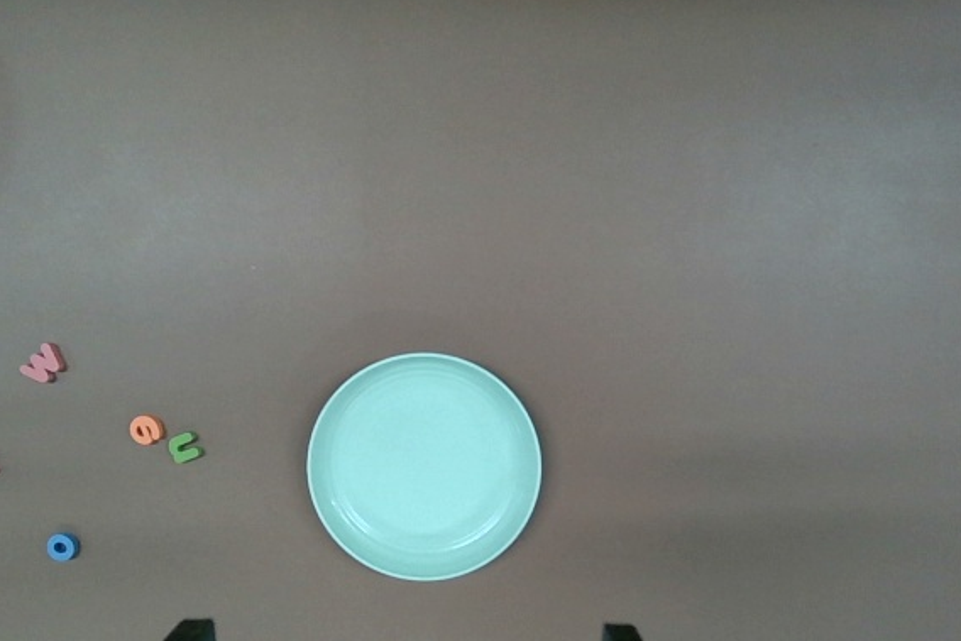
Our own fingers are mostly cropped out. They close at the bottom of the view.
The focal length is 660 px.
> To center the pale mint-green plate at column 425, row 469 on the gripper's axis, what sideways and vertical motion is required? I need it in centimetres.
Go 1.3 centimetres to the left and 4.8 centimetres down.
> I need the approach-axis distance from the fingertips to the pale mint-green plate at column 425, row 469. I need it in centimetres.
About 40.8 centimetres along the axis.
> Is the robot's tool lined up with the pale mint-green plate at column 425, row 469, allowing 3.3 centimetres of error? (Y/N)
N
